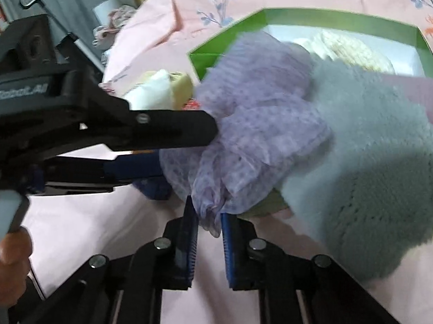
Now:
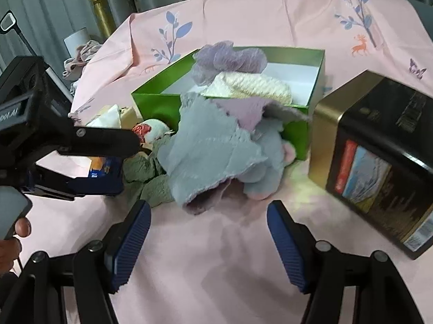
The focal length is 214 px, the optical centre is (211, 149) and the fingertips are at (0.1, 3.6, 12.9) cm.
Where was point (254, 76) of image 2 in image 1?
[356, 43]
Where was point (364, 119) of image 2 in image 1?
out of view
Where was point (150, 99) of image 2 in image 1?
[212, 61]
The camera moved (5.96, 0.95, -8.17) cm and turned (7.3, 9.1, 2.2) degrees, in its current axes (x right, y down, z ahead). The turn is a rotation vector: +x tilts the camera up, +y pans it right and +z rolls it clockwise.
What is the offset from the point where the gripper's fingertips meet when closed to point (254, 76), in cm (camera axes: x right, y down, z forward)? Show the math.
Same point in image 1: (356, 43)
Lens distortion: too large to triangulate
Estimated depth ≈ 27.8 cm
Right of the camera ≈ 5.9 cm
Down from the camera ≈ -10.0 cm
From the fingertips = (right, down, depth) − fingertips = (5.9, -10.0, 27.8) − (0.1, 3.6, 12.9) = (5.8, -13.6, 14.9) cm
Between the fingers? no
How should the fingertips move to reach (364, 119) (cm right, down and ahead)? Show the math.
Same point in image 1: out of view, so can't triangulate
Estimated depth ≈ 12.0 cm
Right of the camera ≈ 10.7 cm
Down from the camera ≈ -2.1 cm
From the fingertips = (right, down, depth) − fingertips = (10.7, -2.1, 12.0) − (0.1, 3.6, 12.9) = (10.6, -5.7, -0.9) cm
Between the fingers? no
